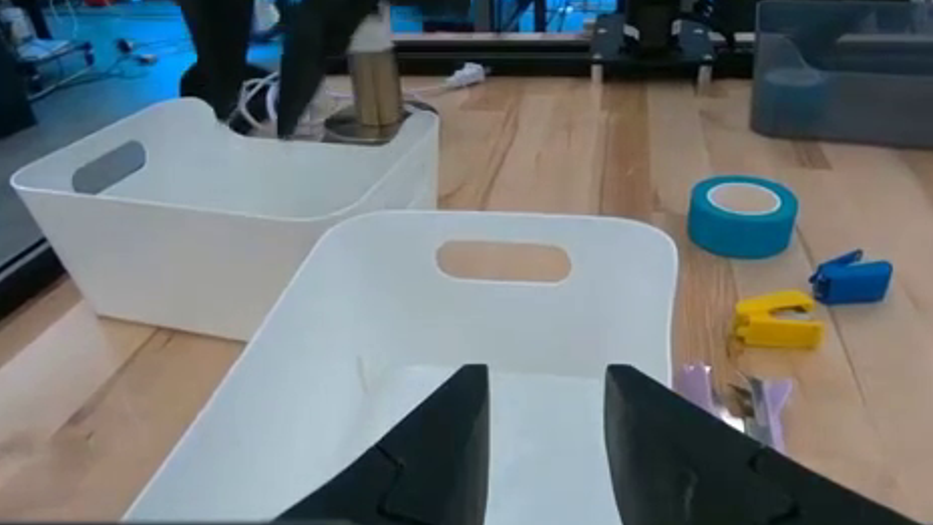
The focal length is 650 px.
### The roll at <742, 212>: which way does the white plastic tub at <185, 210> have to move to get there, right or left?
right

### Picture the gripper moving 0.1 m forward the way it points: would its fingertips end up past the white plastic tub at <185, 210>?
no

### Would a 0.1 m advance along the gripper axis move the fingertips beyond the level of the roll?
no

